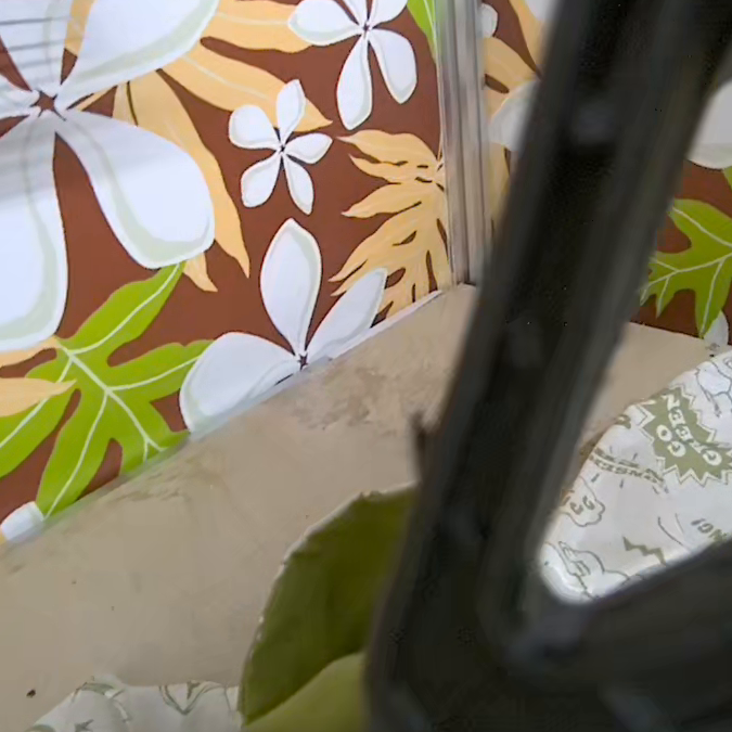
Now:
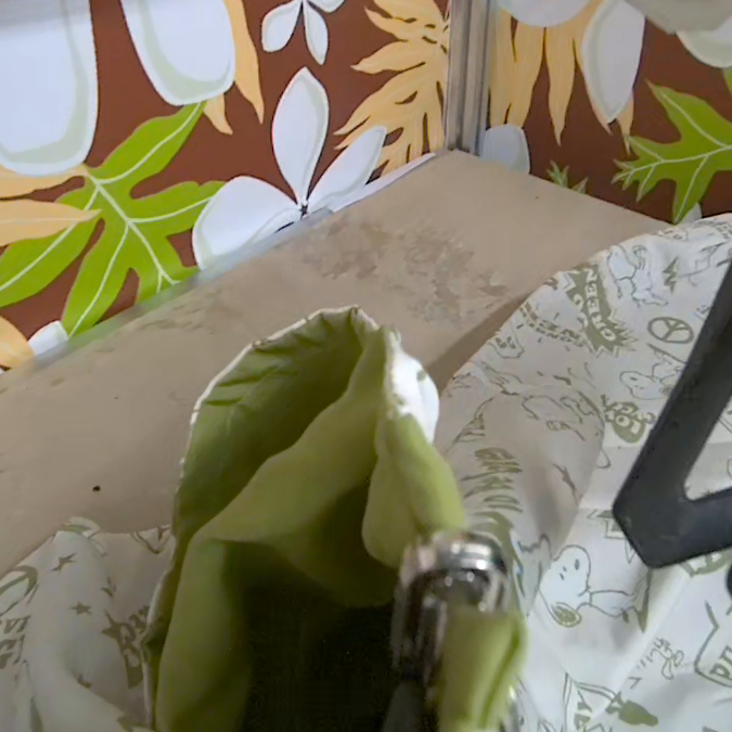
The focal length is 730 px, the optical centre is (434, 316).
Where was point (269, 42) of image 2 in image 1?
[250, 198]
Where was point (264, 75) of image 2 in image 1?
[246, 230]
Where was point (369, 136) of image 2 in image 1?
[368, 279]
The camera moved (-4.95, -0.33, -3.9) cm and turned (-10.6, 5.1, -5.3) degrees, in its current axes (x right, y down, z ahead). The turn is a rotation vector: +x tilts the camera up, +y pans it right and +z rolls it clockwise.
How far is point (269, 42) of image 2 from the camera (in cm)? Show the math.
Same point in image 1: (250, 198)
Lens distortion: small, but non-square pixels can throw off triangulation
Depth by eye ≈ 54.9 cm
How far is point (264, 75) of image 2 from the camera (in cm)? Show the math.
Same point in image 1: (246, 230)
Lens distortion: small, but non-square pixels can throw off triangulation
Depth by eye ≈ 55.6 cm
